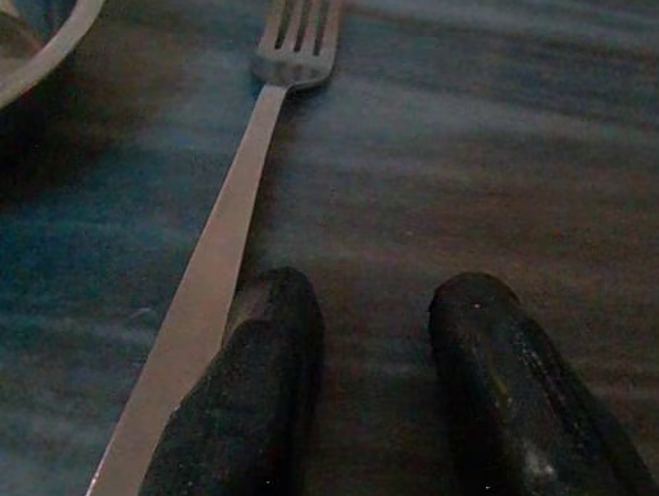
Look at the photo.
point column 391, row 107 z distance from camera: 5.7 inches
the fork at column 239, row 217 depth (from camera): 4.5 inches
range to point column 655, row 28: 7.4 inches
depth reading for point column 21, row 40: 5.5 inches
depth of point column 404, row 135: 5.5 inches
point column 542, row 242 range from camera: 4.8 inches
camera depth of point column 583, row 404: 2.5 inches
